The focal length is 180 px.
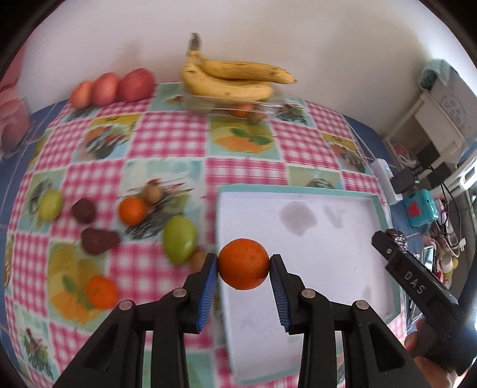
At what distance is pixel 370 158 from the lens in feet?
1.24

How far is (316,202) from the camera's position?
26.6cm

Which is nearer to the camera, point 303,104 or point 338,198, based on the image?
point 338,198

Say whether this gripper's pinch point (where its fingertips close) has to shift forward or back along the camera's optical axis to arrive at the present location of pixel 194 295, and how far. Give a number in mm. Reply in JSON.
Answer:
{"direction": "back", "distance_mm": 57}

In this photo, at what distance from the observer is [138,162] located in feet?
0.75

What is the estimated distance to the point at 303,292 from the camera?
7.4 cm

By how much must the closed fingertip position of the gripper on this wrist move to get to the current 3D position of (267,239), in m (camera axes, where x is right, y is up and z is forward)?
(0.033, -0.002, 0.095)

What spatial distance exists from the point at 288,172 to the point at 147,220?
211 millimetres

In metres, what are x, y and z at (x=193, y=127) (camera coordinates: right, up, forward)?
(-0.081, 0.137, 0.274)

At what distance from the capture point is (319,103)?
1.377ft

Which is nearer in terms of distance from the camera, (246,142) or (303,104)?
(246,142)

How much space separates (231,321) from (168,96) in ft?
1.35

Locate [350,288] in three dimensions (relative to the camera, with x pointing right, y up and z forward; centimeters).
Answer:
(16.2, -11.6, 22.0)

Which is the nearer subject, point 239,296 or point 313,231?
point 239,296

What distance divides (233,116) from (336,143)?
9.39 inches

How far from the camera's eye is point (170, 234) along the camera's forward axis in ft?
0.57

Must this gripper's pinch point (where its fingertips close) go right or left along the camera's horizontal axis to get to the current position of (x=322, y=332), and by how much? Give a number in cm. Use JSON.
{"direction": "right", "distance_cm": 2.9}

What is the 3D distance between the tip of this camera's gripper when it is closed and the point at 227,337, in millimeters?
90

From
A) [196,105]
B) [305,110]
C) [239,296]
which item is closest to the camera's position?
[239,296]

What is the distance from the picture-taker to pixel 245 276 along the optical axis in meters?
0.11

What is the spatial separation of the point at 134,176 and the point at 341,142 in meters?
0.43

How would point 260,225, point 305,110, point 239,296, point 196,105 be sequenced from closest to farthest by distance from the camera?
1. point 239,296
2. point 260,225
3. point 196,105
4. point 305,110

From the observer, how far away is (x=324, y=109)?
1.338 feet

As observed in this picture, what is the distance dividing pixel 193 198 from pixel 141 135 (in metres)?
0.14

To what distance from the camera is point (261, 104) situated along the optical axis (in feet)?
0.86

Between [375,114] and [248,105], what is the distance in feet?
1.59

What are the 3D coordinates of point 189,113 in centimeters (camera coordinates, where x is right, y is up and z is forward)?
(-9.6, 17.8, 29.5)
